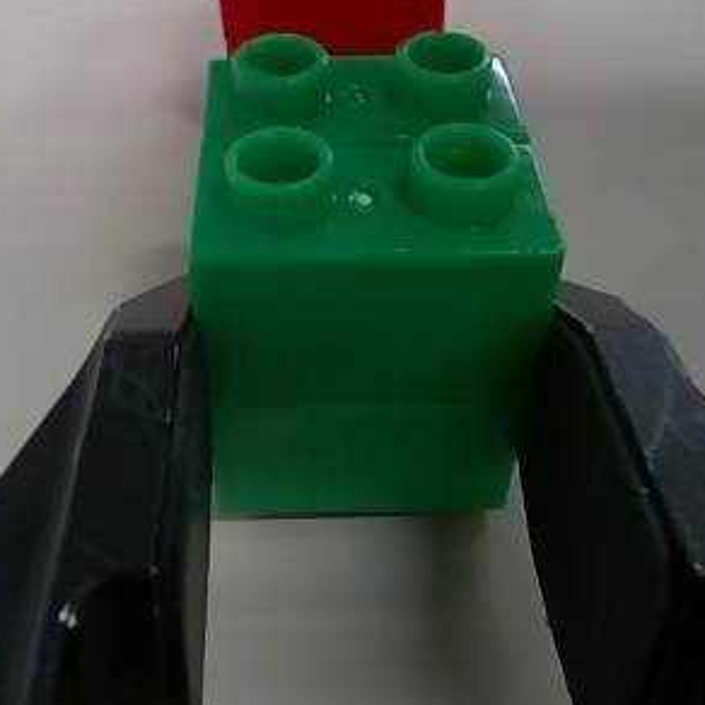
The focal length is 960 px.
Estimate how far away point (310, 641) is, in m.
0.084
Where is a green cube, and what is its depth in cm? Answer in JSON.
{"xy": [377, 247], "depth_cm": 8.0}
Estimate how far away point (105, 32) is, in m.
0.165
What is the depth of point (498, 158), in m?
0.083
